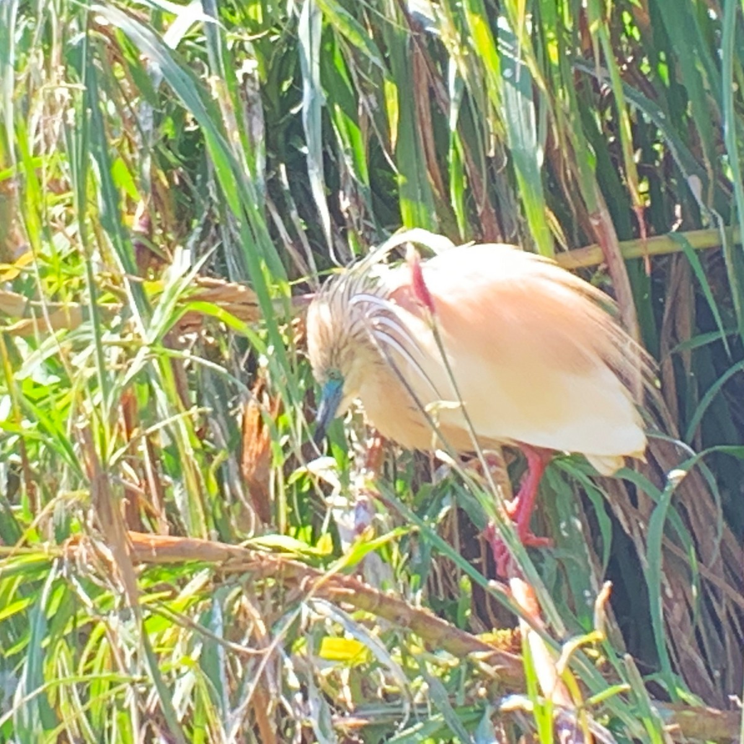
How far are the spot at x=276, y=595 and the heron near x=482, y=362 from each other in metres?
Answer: 0.36 m.
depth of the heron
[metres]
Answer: 1.67 m.
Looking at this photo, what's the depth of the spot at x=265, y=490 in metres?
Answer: 1.64 m.
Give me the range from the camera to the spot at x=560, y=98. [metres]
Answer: 1.43 m.
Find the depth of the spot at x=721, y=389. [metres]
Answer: 1.68 m.
